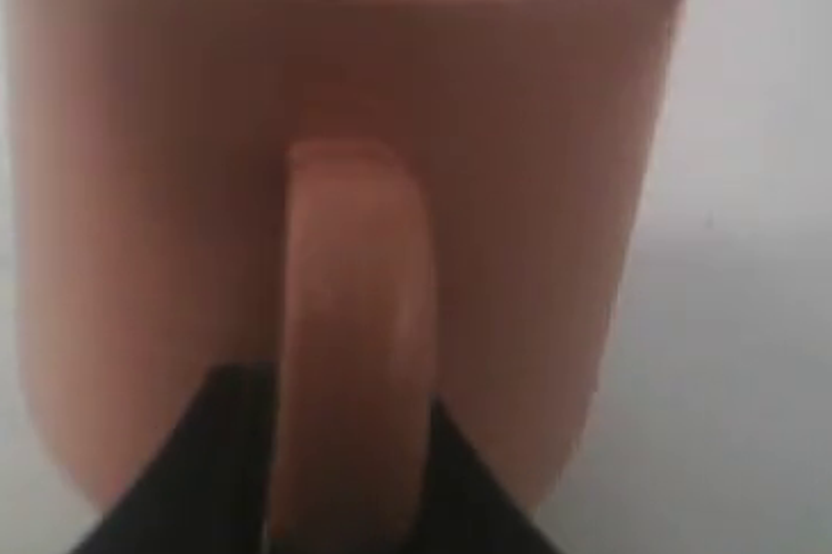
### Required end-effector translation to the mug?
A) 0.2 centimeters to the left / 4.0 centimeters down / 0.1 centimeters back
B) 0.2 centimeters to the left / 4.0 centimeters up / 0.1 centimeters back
B) 0.2 centimeters to the left / 4.0 centimeters up / 0.1 centimeters back

